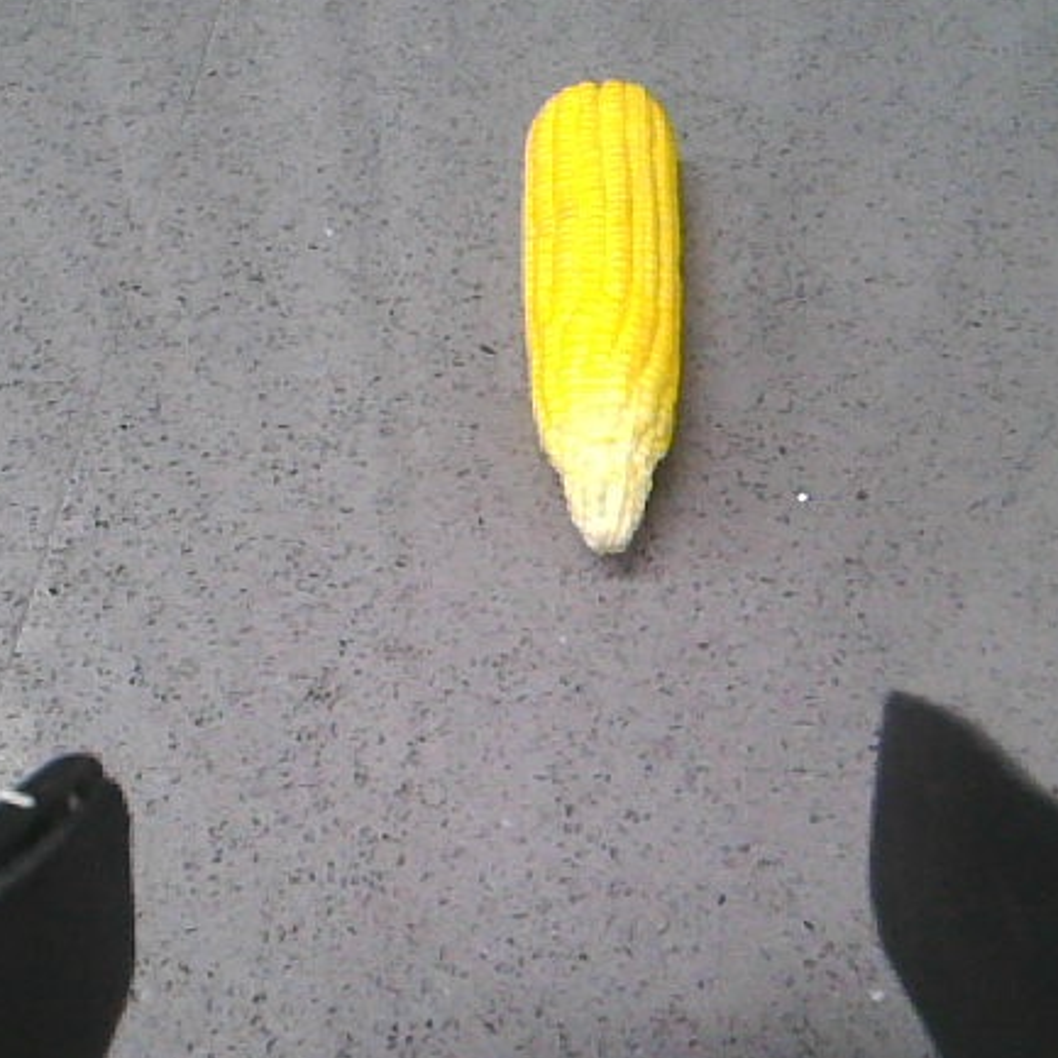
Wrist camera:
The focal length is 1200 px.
Teleop here, how wide is the corn so I can set the jaws in m? about 0.047 meters
